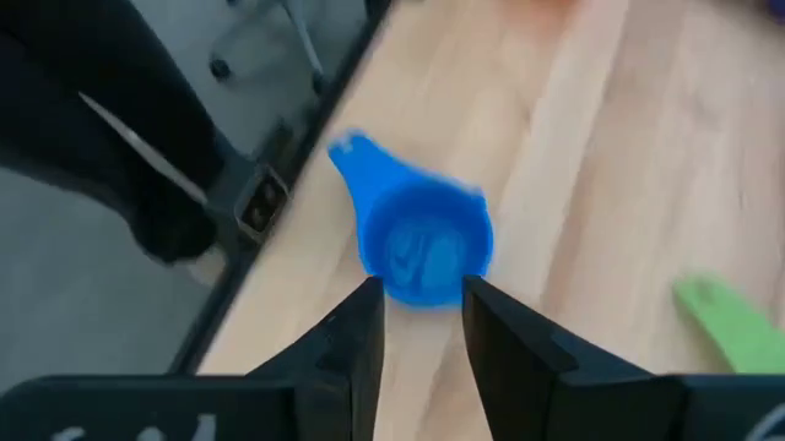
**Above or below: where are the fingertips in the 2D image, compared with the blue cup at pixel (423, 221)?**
below

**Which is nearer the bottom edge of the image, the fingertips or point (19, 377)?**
point (19, 377)

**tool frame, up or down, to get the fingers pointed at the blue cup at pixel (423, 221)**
down

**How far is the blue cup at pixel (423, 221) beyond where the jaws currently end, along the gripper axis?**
167mm

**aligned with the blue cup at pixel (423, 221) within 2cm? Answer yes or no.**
no

